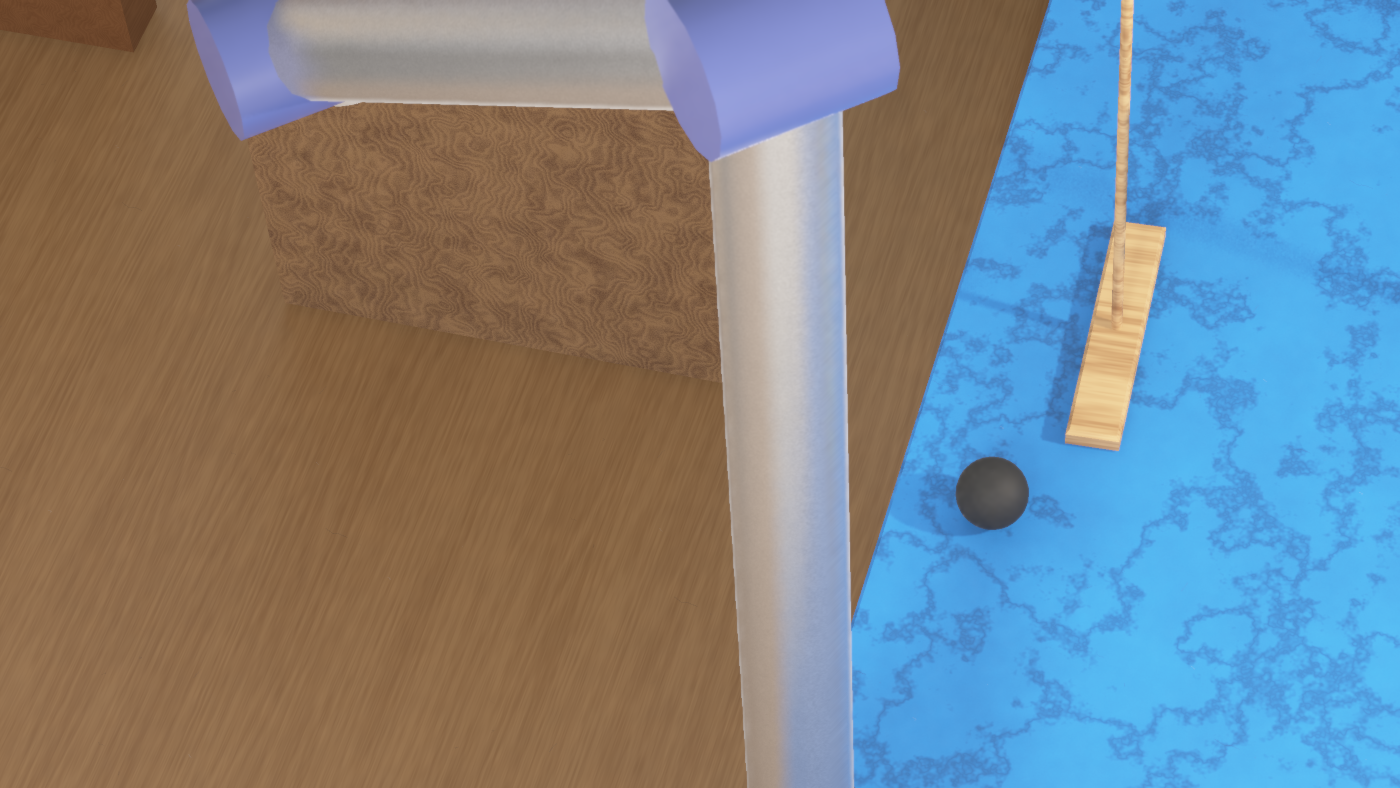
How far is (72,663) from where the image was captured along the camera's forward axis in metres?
3.214

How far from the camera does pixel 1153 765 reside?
77.53 inches

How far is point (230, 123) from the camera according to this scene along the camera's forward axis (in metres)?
1.583

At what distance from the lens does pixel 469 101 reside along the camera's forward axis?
1447mm

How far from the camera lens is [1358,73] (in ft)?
7.436

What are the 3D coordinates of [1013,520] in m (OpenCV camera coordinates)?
(0.170, 0.068, 2.054)

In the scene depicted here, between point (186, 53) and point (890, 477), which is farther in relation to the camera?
point (186, 53)

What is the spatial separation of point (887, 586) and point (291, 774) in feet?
3.876

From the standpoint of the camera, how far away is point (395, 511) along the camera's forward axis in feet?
10.808

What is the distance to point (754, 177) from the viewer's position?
132.0 centimetres

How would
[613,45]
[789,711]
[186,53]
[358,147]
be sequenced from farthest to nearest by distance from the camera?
[186,53] → [358,147] → [789,711] → [613,45]

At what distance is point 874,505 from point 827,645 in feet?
5.568

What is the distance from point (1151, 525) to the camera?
2.066 meters

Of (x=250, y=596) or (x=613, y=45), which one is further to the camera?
(x=250, y=596)

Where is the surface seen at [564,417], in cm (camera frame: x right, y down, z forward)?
(-11.9, 2.1, 334.8)

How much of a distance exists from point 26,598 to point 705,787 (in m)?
0.623

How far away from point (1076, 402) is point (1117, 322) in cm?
5.7

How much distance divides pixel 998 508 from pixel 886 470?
4.082 feet

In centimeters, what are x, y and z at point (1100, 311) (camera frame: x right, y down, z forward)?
(22.6, -4.7, 214.8)

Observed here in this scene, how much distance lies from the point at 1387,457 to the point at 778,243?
82.0cm

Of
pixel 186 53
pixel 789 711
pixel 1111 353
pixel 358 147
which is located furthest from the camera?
pixel 186 53

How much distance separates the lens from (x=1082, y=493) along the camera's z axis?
208.3 cm

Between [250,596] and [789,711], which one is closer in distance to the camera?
[789,711]
